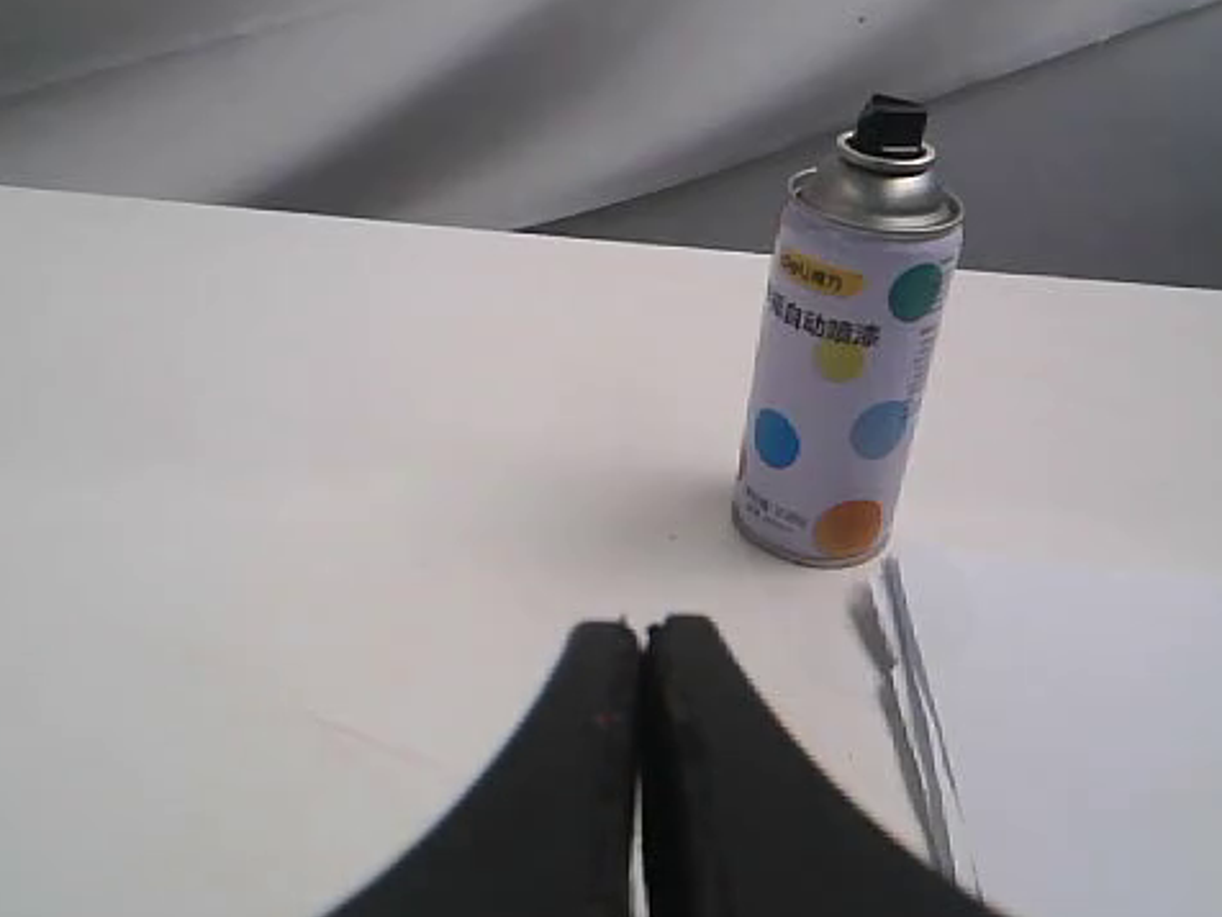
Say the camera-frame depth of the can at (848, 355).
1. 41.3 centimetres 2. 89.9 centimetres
1

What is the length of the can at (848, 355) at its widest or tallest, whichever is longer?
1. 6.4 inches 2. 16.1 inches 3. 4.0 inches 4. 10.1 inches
1

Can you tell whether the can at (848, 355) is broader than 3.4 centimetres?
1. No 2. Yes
2

